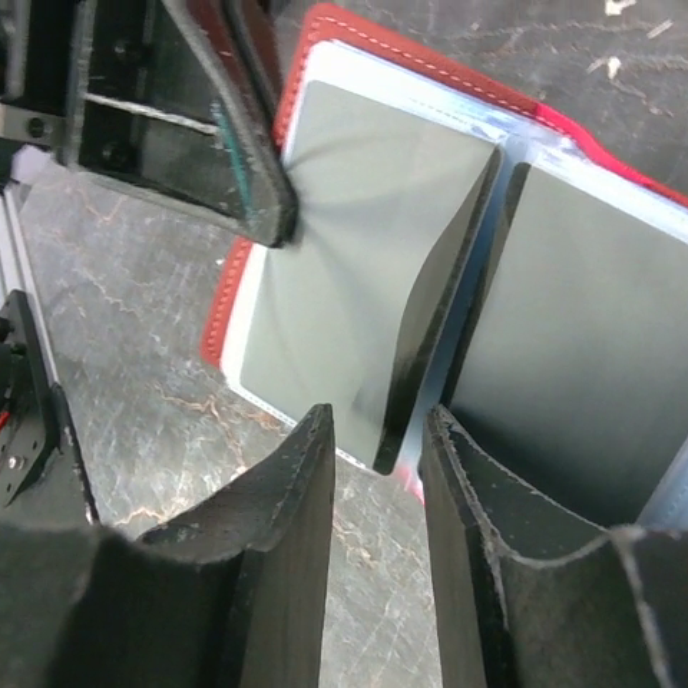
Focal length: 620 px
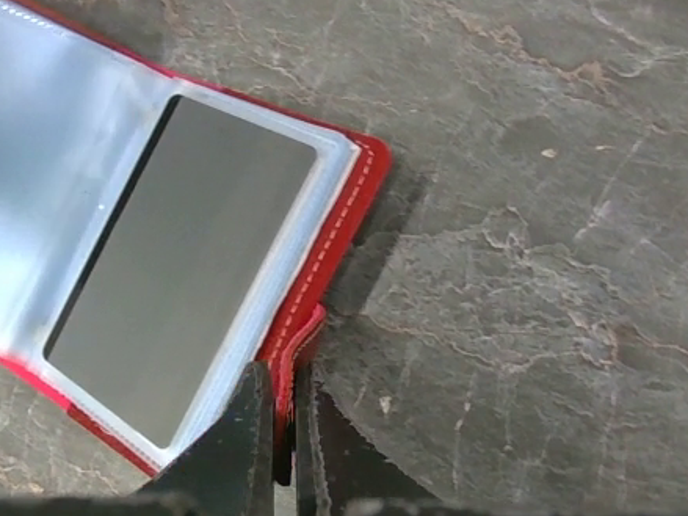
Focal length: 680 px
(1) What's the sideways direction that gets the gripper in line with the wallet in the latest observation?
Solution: left
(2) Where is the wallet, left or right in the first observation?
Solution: right
